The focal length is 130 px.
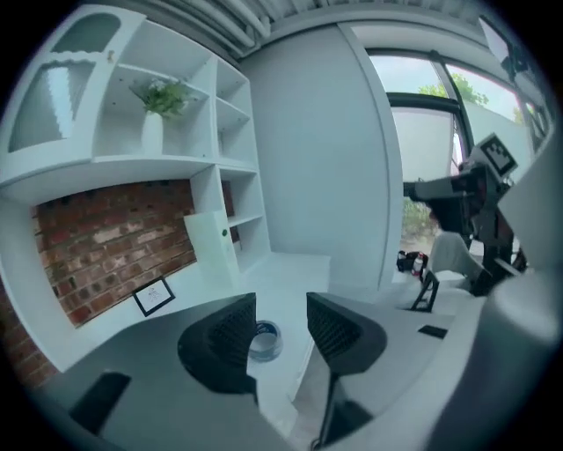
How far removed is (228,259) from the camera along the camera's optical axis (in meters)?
0.494

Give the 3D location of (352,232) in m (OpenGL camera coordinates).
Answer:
(0.518, -0.033, -0.899)

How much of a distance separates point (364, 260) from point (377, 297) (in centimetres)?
39.8

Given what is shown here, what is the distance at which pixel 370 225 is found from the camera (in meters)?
0.831

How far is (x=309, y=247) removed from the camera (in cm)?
107.8

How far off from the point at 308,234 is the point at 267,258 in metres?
0.425

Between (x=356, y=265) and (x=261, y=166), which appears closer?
(x=356, y=265)

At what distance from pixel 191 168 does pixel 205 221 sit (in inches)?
8.70

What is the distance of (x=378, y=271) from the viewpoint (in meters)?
0.880

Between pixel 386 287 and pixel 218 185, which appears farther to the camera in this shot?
pixel 386 287

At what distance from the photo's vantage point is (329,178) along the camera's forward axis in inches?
34.26

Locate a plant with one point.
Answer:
(164,94)

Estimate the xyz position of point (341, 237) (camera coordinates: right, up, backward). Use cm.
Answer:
(45.4, -7.4, -94.2)

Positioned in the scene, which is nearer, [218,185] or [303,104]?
[218,185]

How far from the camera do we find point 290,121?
2.814 feet

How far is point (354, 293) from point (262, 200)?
3.576 ft

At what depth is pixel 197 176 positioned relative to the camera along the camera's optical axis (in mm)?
531

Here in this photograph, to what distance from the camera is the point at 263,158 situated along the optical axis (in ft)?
3.395

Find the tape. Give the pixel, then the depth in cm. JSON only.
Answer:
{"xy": [265, 341], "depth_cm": 27.8}
